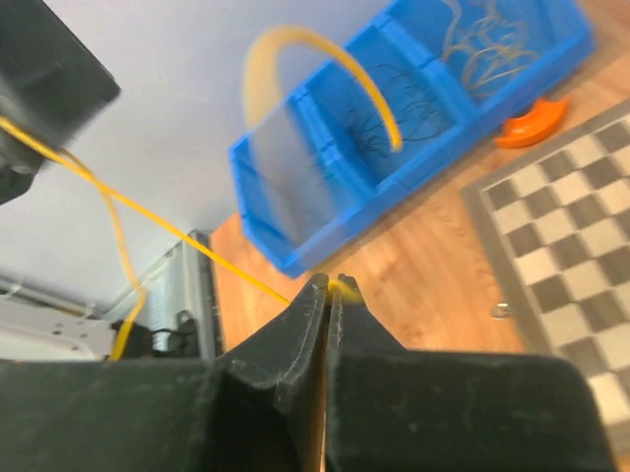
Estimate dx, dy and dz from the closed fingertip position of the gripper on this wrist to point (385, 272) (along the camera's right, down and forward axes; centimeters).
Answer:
(8.3, 2.9, 37.4)

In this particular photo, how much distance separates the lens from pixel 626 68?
434 millimetres

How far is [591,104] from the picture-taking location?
442 millimetres

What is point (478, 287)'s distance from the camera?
435 millimetres

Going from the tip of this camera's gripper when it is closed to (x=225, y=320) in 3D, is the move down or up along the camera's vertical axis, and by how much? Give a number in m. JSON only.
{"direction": "down", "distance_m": 0.116}

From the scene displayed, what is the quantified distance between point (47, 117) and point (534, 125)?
0.46m

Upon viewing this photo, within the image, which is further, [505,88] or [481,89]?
[481,89]

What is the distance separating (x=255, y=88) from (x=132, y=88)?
7.30 inches

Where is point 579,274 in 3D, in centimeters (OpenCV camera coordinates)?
(23.2, 3.4, 35.4)

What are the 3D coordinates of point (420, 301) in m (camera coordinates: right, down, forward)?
(0.120, 0.074, 0.472)

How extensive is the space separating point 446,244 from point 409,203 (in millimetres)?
88

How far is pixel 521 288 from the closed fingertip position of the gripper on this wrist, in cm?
30.1

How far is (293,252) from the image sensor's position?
56.1cm

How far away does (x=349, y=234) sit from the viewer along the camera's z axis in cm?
55.2

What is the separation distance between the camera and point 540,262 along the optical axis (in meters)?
0.38

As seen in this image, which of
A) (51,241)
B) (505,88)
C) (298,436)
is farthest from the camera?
(51,241)

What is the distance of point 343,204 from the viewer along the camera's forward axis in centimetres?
62.5

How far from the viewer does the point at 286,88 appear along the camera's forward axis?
0.72 metres

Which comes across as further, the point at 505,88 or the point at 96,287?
the point at 96,287

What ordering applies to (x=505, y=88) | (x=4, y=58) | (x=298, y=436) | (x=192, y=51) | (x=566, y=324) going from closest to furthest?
(x=298, y=436) < (x=4, y=58) < (x=566, y=324) < (x=505, y=88) < (x=192, y=51)

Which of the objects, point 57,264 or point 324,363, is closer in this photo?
point 324,363

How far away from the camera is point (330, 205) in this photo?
2.102 ft

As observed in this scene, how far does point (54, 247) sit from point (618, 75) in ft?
3.03

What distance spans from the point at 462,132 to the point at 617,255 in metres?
0.21

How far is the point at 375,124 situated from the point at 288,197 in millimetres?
185

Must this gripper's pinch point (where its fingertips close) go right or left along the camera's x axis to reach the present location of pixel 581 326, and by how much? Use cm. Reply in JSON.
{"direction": "right", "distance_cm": 21.7}

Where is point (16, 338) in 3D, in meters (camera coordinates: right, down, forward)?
(-0.325, 0.112, 0.482)
